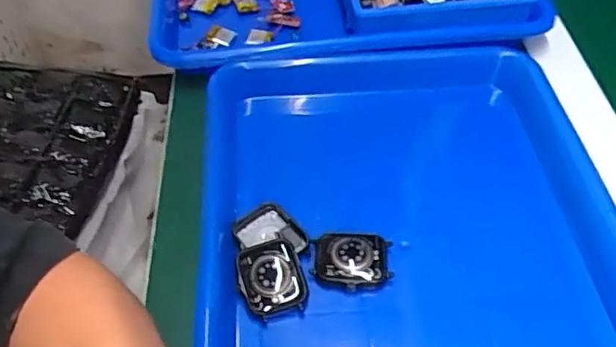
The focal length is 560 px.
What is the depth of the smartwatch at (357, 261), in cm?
34.0
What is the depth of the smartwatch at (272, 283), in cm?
32.8
